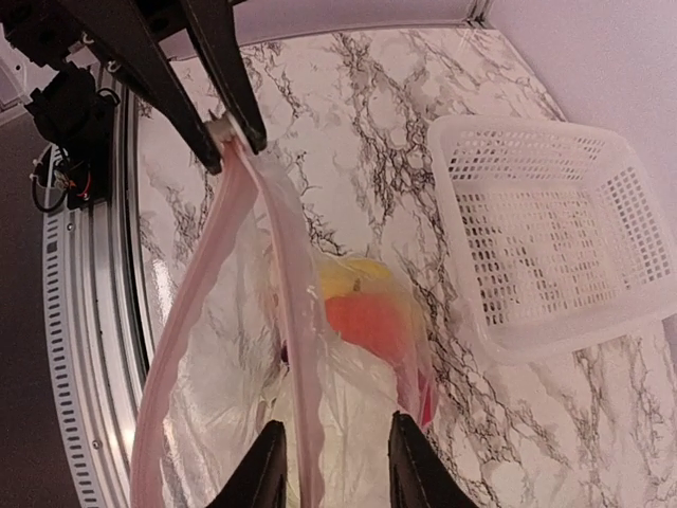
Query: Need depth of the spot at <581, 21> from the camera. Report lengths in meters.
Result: 0.428 m
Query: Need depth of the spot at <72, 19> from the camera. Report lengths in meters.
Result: 0.065 m
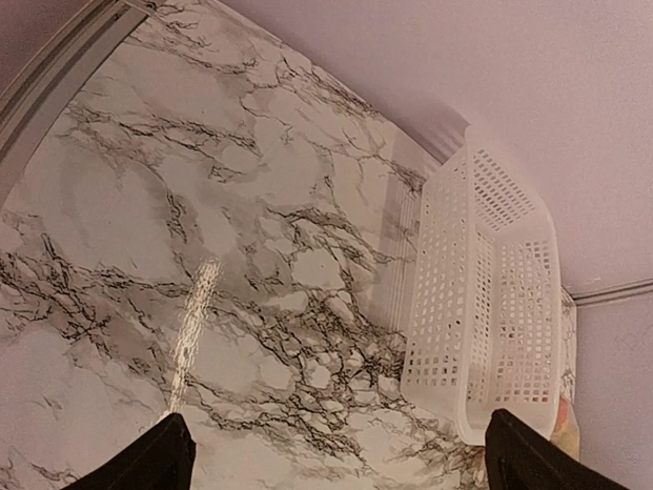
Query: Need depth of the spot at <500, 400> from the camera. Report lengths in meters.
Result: 0.394 m
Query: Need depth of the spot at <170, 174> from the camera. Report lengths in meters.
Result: 0.266 m
